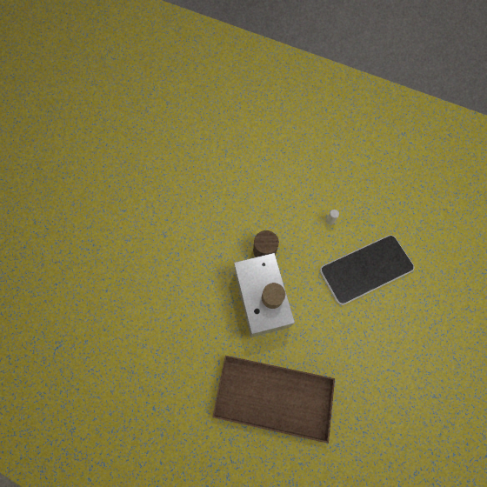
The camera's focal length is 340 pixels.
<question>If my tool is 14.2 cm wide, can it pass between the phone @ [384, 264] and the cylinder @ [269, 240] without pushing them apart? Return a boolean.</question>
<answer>False</answer>
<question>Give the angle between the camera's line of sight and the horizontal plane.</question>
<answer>70°</answer>
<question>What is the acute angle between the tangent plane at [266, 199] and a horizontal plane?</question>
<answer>0°</answer>
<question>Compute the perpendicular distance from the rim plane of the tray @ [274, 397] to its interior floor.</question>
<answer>1.5 cm</answer>
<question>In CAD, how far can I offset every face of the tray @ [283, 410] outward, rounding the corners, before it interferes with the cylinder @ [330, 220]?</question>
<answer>26.6 cm</answer>
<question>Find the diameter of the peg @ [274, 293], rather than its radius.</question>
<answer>3.4 cm</answer>
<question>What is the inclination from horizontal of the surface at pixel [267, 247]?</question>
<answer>0°</answer>
